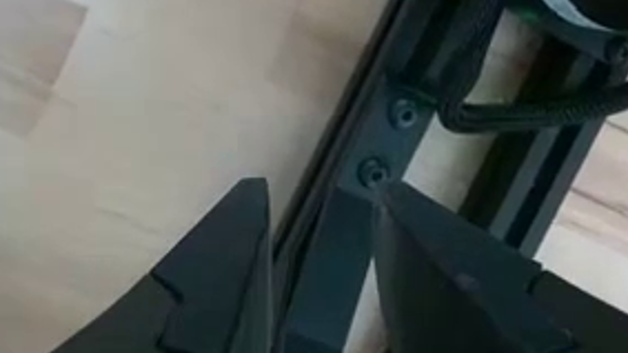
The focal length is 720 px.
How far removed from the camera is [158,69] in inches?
8.58

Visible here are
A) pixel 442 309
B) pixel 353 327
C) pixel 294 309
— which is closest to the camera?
pixel 442 309

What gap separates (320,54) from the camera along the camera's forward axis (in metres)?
0.228

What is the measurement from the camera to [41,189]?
0.721ft

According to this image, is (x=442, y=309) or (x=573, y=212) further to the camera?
(x=573, y=212)

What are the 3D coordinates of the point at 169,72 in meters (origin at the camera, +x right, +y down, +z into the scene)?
(-0.045, -0.032, 0.219)

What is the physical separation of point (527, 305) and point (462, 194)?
18.3 centimetres

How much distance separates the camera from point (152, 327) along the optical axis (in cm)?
6.4

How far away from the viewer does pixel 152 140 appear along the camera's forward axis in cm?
22.3

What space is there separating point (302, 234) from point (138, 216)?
5.3cm

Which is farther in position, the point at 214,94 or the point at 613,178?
the point at 613,178

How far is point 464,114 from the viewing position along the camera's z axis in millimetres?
193

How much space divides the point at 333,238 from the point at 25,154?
3.78 inches

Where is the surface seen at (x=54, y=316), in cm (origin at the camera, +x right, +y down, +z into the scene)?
(-8.3, 4.4, 23.2)

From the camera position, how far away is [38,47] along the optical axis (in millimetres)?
208

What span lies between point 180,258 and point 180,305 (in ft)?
0.033

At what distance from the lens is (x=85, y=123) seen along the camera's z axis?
0.217 meters

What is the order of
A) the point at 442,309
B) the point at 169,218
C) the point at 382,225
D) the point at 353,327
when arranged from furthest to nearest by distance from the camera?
the point at 353,327
the point at 169,218
the point at 382,225
the point at 442,309

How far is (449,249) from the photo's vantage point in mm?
85

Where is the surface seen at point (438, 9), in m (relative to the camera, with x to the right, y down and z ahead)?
(0.036, -0.048, 0.209)

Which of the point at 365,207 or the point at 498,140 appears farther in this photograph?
the point at 498,140

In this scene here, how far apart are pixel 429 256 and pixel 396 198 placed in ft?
0.057
